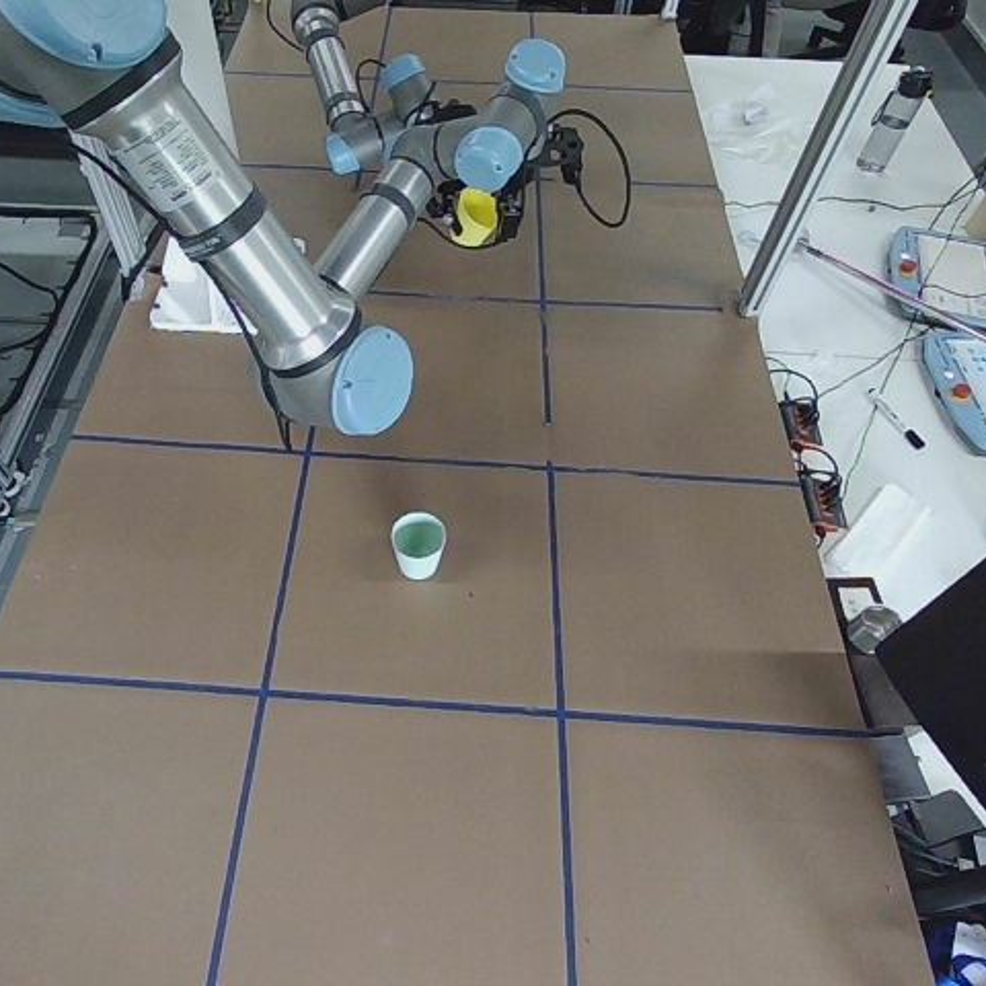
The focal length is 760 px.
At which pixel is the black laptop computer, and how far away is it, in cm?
(980, 670), 83.1 cm
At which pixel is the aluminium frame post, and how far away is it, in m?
(884, 35), 1.017 m
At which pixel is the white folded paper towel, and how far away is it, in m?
(894, 537), 1.264 m
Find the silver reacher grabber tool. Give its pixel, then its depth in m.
(960, 321), 1.519 m
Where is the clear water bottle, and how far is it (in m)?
(892, 120), 1.822 m
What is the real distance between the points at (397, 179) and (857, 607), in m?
0.897
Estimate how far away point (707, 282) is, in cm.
150.0
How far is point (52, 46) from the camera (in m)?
0.545
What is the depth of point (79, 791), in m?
0.950
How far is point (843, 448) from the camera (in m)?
1.389
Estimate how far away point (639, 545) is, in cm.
115.1
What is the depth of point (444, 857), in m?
0.908
